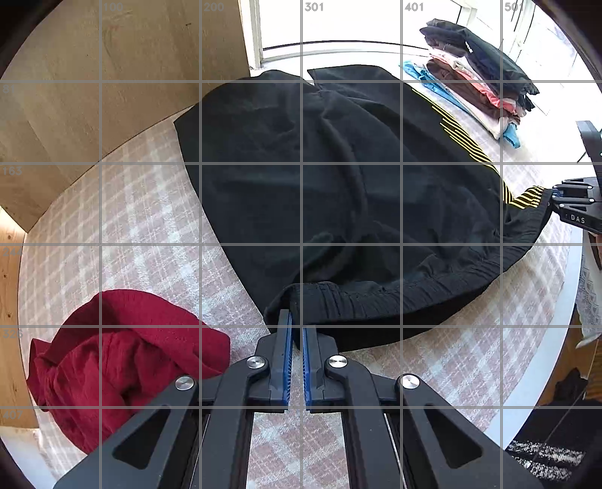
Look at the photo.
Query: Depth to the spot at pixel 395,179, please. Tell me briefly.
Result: The depth of the spot at pixel 395,179 is 0.214 m.
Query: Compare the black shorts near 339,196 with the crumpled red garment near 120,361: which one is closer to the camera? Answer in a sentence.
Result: Between the black shorts near 339,196 and the crumpled red garment near 120,361, the one closer to the camera is the crumpled red garment.
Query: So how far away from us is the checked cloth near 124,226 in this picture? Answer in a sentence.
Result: In camera coordinates, the checked cloth near 124,226 has a depth of 0.204 m.
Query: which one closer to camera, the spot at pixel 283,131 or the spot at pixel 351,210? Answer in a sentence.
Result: Between the spot at pixel 283,131 and the spot at pixel 351,210, the lens is nearest to the spot at pixel 351,210.
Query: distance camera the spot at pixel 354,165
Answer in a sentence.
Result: Relative to the camera, the spot at pixel 354,165 sits at a depth of 0.210 m.
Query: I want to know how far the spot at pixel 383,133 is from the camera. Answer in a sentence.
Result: Relative to the camera, the spot at pixel 383,133 sits at a depth of 0.235 m.
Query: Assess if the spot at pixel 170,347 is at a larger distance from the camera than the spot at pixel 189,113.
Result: no
